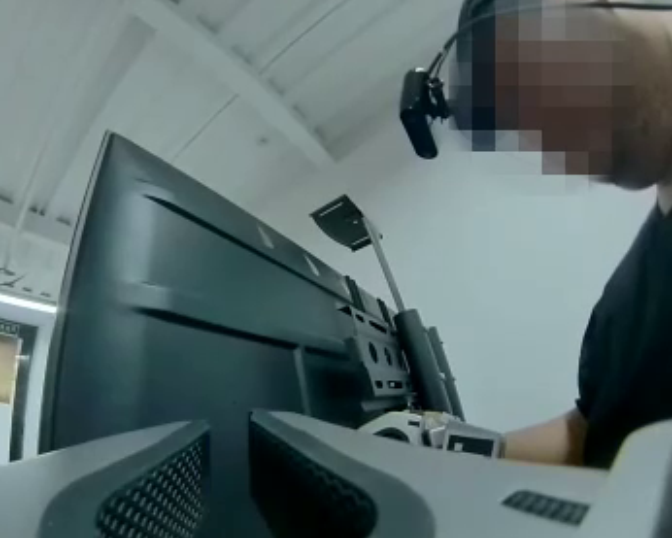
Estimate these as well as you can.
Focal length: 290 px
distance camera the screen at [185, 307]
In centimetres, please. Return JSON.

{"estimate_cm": 24.8}

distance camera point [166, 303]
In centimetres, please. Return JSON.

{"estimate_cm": 22.9}

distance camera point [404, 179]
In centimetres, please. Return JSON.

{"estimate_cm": 164.4}

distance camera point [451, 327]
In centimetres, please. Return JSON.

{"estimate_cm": 132.9}

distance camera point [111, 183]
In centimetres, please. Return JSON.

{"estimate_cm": 24.4}

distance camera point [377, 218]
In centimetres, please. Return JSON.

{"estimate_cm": 165.5}

